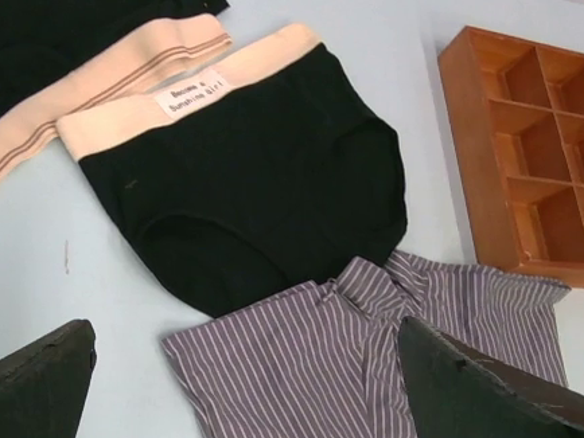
What horizontal direction in the frame should the striped cloth at (292, 378) be shifted so that it lines up with the gripper?
A: right
B: left
B
which way does the striped cloth at (292, 378) move in the image to get to the black cloth at (248, 199), up or down?
A: up
B: down
A
